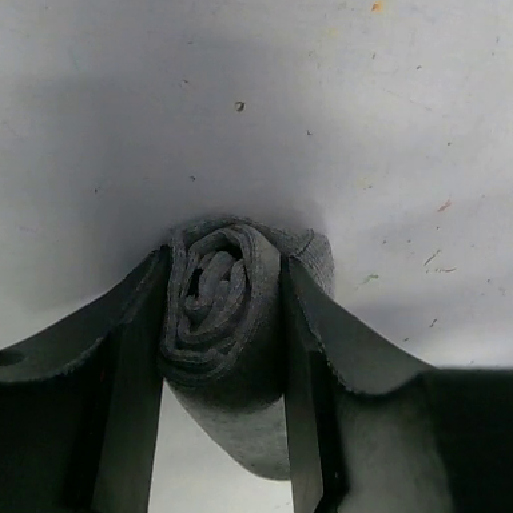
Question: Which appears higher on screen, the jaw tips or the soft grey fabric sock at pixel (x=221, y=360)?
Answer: The jaw tips

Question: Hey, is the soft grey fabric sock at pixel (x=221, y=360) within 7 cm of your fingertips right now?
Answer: Yes

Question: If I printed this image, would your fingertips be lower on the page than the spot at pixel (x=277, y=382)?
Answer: No

